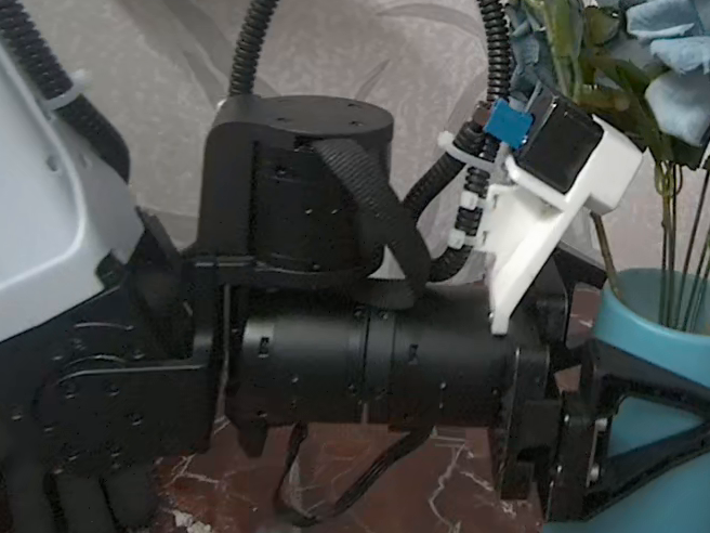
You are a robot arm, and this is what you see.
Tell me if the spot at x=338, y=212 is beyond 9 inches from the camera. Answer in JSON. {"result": true}
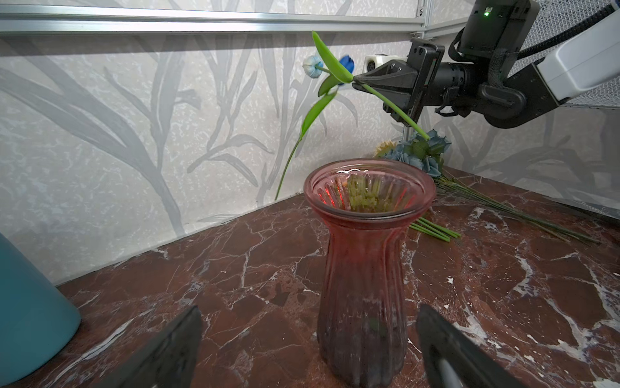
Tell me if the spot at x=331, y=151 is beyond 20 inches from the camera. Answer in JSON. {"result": true}
